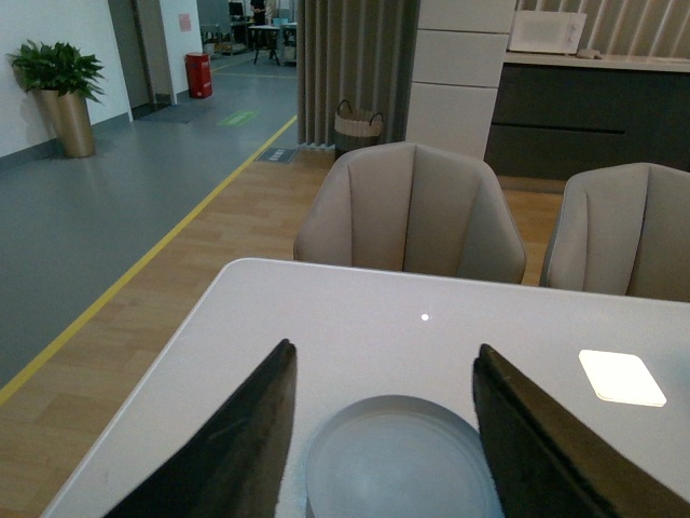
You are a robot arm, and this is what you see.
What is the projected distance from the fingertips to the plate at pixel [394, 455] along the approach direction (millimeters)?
about 217 mm

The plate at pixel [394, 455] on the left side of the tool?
nope

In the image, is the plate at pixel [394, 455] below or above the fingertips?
below

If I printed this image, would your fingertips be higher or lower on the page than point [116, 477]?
higher

